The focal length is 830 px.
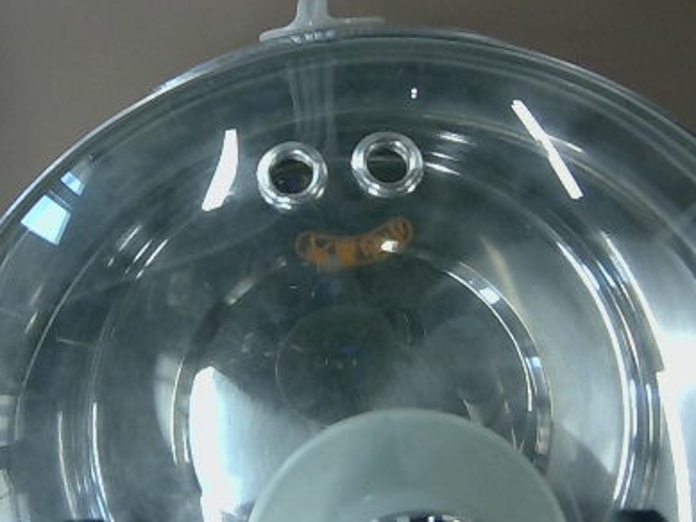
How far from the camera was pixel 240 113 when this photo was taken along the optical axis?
21.3 centimetres

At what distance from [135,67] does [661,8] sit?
0.700 feet

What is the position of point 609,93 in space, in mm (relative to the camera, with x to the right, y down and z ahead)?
(64, -41, 205)

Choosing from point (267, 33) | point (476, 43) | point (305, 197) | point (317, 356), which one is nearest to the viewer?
point (476, 43)

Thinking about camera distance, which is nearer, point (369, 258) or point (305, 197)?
point (305, 197)

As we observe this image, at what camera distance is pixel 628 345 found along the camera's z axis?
0.25 meters

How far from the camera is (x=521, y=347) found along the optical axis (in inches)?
11.02

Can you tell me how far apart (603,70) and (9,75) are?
0.24 m

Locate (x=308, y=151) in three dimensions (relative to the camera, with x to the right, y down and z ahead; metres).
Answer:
(-0.011, -0.030, 0.227)

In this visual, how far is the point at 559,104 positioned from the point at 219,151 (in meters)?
0.09

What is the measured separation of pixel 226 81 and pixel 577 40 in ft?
0.60

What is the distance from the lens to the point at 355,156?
0.755 ft

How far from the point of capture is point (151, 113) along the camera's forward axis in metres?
0.20

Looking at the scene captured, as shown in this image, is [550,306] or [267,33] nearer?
[550,306]

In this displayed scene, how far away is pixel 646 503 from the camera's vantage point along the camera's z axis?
10.06 inches

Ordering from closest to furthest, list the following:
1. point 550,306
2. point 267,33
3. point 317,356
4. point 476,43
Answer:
point 476,43 < point 550,306 < point 317,356 < point 267,33

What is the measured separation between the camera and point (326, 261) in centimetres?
27.2

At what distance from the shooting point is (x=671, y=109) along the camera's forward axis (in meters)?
0.34

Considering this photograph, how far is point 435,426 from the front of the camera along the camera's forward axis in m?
0.17

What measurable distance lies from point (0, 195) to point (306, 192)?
159 mm

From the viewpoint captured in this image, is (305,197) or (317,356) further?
(317,356)

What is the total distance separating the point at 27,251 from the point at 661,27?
0.862 feet

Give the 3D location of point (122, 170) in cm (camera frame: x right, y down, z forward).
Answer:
(-5.8, -2.3, 20.8)
